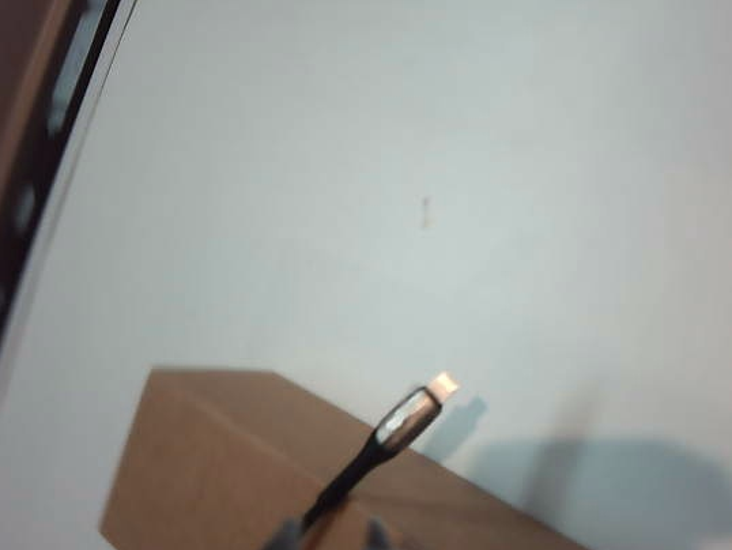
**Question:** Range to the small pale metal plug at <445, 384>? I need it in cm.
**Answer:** roughly 18.0 centimetres

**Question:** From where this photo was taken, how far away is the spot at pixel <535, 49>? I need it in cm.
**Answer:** roughly 25.0 centimetres

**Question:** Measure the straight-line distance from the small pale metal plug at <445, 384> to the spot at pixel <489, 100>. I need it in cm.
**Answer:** roughly 13.2 centimetres

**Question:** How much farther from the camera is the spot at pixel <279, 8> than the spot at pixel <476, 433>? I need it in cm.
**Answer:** roughly 10.3 centimetres

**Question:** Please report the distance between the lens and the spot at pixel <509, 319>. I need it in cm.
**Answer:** roughly 23.0 centimetres

